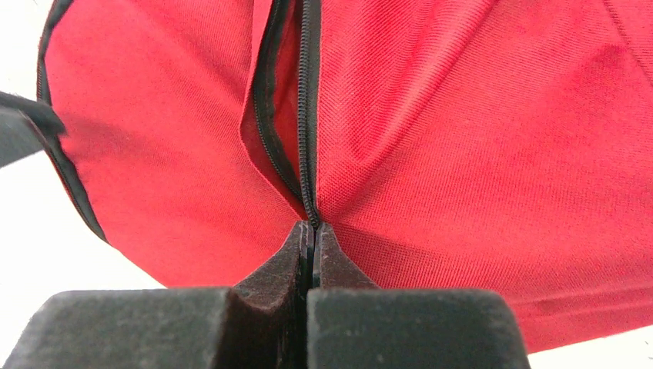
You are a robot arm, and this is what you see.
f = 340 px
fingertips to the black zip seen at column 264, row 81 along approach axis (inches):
3.1
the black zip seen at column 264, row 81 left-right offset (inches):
left: 1.1
